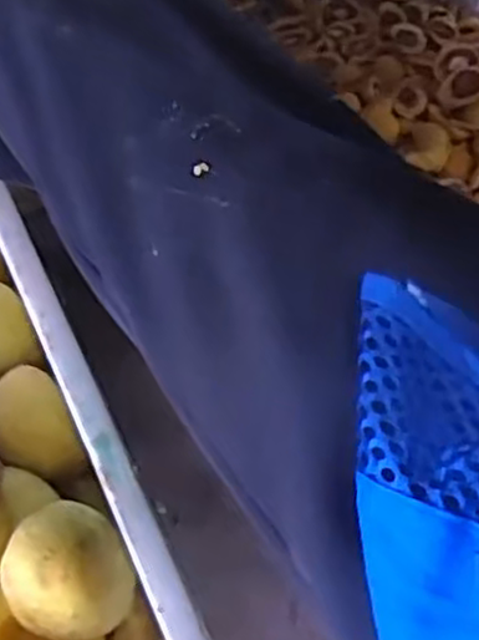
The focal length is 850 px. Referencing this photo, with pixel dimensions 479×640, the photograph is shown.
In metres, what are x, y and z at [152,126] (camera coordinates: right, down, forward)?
(-0.033, -0.074, 0.316)

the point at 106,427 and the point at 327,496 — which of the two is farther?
the point at 106,427

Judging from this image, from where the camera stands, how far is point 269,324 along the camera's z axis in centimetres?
30.6

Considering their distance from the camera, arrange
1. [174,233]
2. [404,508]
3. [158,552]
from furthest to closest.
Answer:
[158,552], [174,233], [404,508]

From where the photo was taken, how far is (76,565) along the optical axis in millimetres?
416

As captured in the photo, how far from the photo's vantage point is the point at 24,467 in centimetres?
48.1

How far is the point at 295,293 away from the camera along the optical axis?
0.31 m

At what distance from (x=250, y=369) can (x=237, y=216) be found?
2.19 inches

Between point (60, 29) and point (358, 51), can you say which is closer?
point (60, 29)

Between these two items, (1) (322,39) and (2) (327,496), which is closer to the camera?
(2) (327,496)

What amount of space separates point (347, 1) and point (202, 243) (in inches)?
23.49

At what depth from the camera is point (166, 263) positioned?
31.8cm

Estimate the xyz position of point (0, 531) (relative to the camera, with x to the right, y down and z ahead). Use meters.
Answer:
(-0.122, 0.106, 0.440)

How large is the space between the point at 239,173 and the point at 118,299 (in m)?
0.07

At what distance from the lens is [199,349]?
32.0 cm

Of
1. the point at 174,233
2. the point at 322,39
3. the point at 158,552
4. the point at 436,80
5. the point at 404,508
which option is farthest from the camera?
the point at 322,39

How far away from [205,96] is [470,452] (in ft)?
0.53

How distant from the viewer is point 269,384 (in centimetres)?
30.9

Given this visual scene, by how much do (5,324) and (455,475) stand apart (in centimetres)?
30.8

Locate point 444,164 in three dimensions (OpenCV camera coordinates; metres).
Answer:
(0.161, -0.123, 0.673)

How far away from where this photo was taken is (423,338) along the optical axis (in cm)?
30.7

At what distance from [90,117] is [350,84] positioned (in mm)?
456

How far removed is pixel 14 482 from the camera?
458 millimetres
